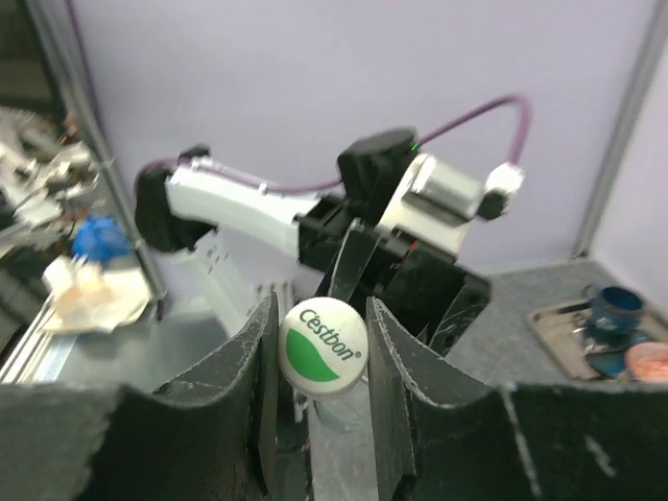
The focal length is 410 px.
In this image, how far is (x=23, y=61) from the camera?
1.873ft

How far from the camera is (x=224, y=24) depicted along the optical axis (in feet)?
2.13

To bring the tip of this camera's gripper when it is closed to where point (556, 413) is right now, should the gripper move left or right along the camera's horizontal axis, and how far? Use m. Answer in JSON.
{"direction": "right", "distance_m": 0.020}

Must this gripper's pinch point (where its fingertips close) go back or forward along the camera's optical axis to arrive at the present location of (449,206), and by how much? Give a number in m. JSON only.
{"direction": "forward", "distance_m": 0.093}

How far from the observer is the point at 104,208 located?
0.77 meters

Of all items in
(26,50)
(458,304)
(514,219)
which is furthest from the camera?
(514,219)

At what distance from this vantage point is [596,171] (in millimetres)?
901

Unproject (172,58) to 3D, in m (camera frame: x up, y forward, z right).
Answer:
(0.317, 0.668, -0.263)

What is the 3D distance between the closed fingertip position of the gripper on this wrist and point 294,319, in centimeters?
2.8

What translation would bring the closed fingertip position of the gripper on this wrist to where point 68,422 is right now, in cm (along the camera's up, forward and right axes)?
(0.7, -11.7, -1.9)

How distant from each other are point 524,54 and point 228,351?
84.0 centimetres

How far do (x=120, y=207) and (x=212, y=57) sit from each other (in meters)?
0.33

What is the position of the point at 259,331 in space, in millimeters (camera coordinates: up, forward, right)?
(-21, 107, -19)

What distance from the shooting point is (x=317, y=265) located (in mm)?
408

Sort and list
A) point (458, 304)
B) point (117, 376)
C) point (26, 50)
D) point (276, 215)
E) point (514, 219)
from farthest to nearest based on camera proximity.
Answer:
1. point (514, 219)
2. point (117, 376)
3. point (26, 50)
4. point (276, 215)
5. point (458, 304)

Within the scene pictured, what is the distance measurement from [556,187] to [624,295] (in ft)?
0.90

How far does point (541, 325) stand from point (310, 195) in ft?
1.97

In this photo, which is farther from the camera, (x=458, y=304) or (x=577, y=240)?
(x=577, y=240)

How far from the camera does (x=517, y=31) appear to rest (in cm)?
71.4

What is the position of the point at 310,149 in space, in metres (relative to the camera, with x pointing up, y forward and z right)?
(0.196, 0.790, -0.042)

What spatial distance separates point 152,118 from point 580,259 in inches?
38.54

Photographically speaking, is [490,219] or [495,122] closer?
[490,219]

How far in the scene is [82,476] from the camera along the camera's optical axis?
1.23 inches

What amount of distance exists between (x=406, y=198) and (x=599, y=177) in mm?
843

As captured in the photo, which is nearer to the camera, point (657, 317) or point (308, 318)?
point (308, 318)

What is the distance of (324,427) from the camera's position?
2.181ft

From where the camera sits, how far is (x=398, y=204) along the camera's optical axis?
28.0cm
